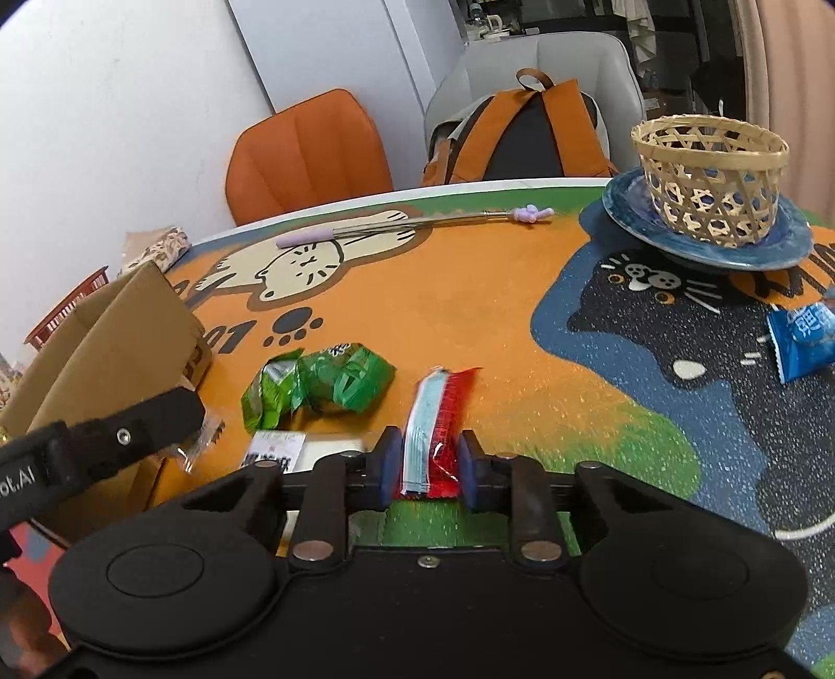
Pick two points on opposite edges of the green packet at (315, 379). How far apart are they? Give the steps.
Physical span ≈ 3.1 cm
Edge pixels: (311, 353), (322, 412)
Span in the image = √((322 - 311)² + (412 - 353)²) = 60 px
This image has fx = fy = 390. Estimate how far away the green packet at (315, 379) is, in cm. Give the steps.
Distance = focal length × physical span / span in the image = 390 × 3.1 / 60 = 20.1 cm
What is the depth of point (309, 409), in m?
0.218
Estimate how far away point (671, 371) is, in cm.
16.6
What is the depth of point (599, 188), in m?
0.323
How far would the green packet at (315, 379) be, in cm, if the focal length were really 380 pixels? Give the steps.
Distance = focal length × physical span / span in the image = 380 × 3.1 / 60 = 19.6 cm
